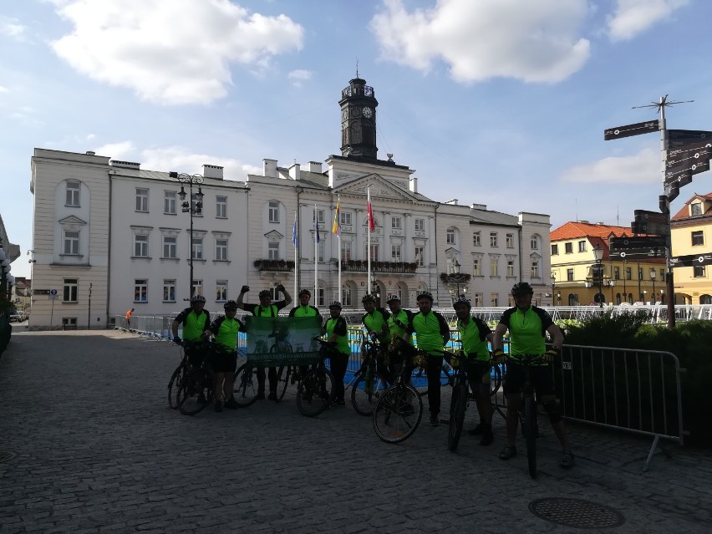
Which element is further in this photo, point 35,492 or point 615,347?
point 615,347

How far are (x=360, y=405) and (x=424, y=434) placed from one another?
1828 millimetres

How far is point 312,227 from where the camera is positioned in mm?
51750

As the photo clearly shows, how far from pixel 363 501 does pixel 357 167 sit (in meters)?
52.2

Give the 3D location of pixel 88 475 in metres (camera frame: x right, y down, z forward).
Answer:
(-2.87, 2.24, 5.65)

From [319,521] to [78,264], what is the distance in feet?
140

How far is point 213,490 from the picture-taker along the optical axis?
5195 millimetres

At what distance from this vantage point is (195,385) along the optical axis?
9.02 metres

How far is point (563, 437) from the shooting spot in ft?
20.1

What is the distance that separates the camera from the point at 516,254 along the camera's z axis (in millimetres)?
66688

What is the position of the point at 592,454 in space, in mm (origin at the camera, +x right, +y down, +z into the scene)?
(2951, 2332, 6566)

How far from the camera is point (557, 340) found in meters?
5.93

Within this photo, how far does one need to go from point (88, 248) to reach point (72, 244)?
1.18 metres

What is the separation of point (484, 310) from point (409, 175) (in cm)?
2870

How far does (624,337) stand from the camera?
7.94 m

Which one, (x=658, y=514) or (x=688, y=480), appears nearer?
(x=658, y=514)

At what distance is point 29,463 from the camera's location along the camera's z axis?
6.07 metres

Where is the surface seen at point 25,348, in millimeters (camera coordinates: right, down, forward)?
(-14293, 3542, 22797)

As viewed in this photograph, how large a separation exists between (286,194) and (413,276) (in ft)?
53.1

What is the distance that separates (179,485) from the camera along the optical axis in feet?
17.6

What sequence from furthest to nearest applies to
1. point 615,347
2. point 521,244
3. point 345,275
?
point 521,244 → point 345,275 → point 615,347

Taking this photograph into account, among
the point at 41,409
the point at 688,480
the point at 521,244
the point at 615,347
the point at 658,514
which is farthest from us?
the point at 521,244

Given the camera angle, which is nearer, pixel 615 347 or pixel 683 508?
pixel 683 508
